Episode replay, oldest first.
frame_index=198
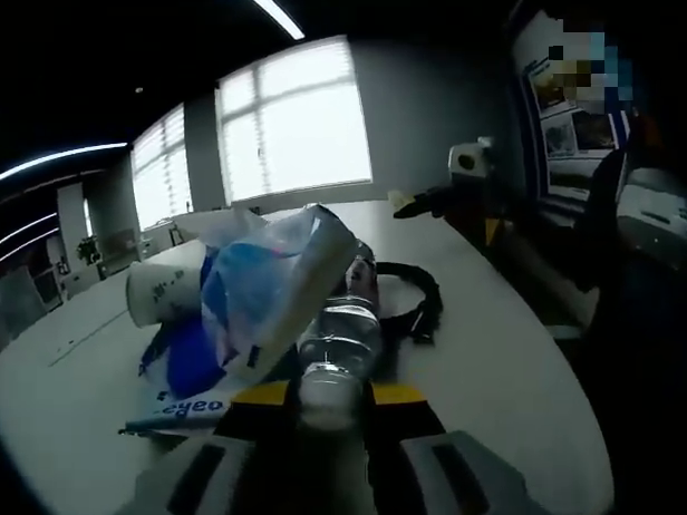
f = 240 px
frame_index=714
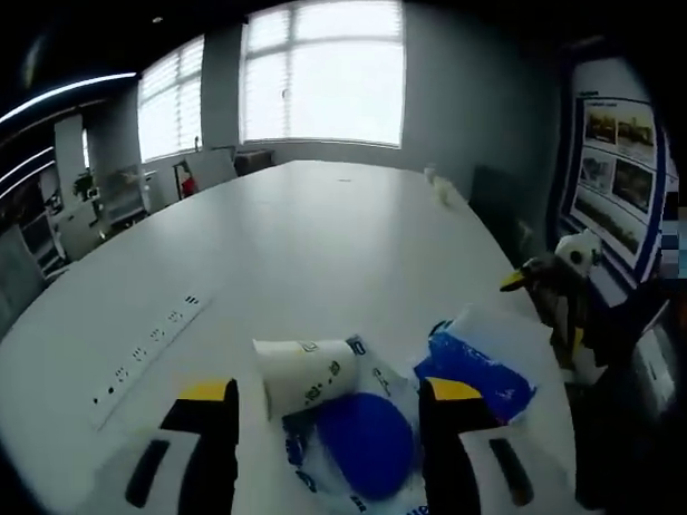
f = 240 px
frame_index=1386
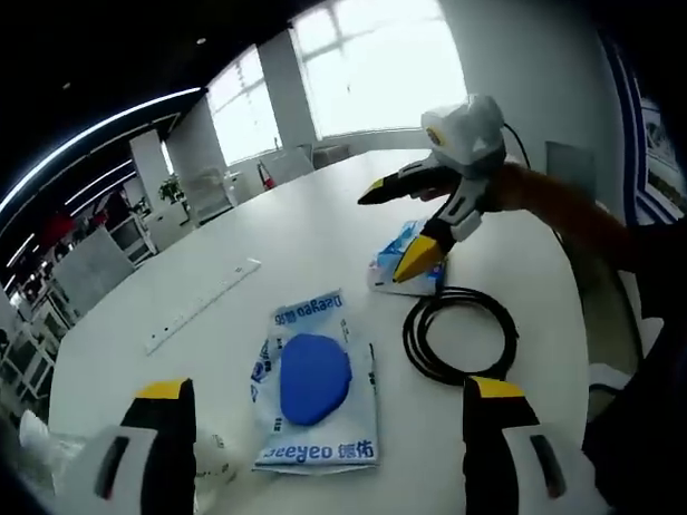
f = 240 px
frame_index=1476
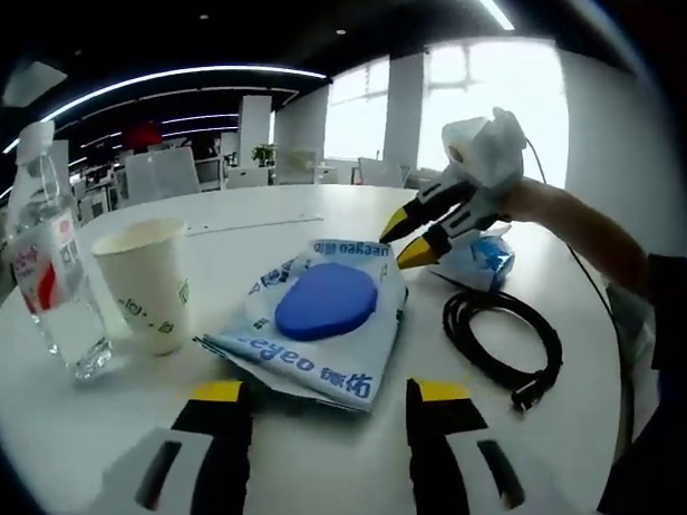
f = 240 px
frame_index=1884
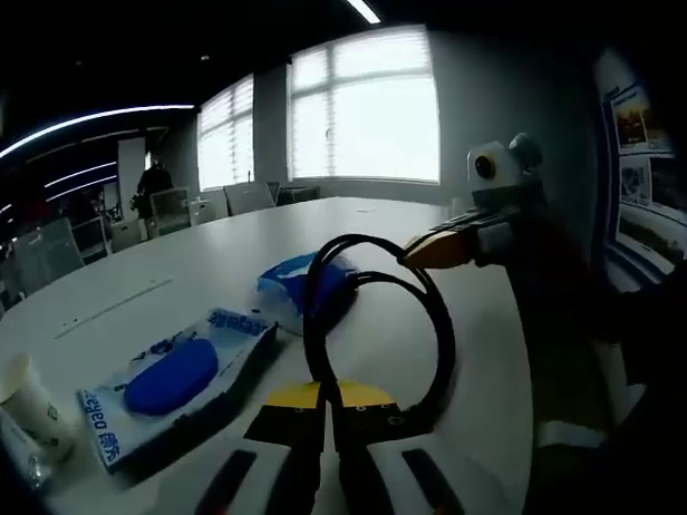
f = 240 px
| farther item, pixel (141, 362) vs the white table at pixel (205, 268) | The white table at pixel (205, 268) |
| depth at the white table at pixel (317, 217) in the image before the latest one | 0.479 m |
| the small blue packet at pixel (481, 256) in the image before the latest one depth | 0.239 m |
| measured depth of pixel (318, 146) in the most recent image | 2.512 m |
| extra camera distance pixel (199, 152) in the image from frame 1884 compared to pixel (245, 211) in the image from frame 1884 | 2.084 m |
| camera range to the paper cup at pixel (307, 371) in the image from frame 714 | 0.155 m |
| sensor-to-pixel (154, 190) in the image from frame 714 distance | 2.403 m |
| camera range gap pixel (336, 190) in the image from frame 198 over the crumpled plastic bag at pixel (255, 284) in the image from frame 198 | 2.182 m |
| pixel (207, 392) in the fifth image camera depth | 0.136 m |
